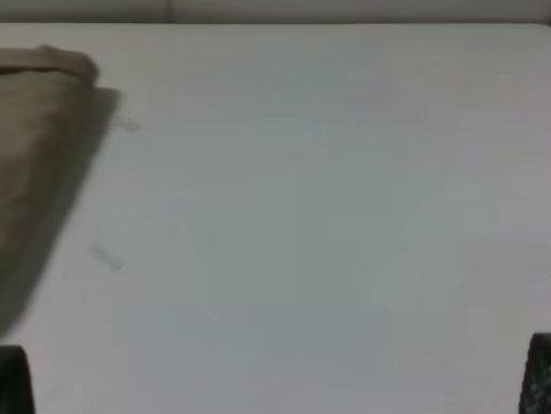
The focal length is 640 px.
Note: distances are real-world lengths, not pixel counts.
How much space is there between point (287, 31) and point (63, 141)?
0.269 metres

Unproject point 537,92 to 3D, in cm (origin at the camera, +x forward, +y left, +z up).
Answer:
(61.5, -24.4, 10.6)

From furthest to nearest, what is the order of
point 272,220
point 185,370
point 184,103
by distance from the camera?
point 184,103 → point 272,220 → point 185,370

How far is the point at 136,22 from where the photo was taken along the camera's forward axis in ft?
2.217

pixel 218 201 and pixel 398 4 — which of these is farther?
pixel 398 4

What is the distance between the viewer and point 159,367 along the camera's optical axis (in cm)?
40.7

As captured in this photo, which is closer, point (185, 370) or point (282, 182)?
point (185, 370)

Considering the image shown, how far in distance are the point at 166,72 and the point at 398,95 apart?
219 mm

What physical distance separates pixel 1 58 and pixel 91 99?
0.090 meters

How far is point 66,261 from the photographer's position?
0.461 metres

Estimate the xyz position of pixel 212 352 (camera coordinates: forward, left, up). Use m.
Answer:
(0.417, 0.041, -0.094)

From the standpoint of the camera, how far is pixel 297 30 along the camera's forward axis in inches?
26.37

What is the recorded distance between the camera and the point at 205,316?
43.5 centimetres

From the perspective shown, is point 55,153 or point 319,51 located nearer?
point 55,153

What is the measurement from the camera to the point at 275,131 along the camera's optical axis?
0.564 meters

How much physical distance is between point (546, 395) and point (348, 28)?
24.11 inches

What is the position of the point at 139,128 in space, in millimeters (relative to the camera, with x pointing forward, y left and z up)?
(560, 119, 68)

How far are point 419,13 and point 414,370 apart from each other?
16.09 inches

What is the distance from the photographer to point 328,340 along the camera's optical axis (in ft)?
1.399

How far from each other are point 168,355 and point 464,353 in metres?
0.193

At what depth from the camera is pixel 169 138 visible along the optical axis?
0.554m

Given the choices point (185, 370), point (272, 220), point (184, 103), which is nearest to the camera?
point (185, 370)

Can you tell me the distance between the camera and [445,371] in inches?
16.35
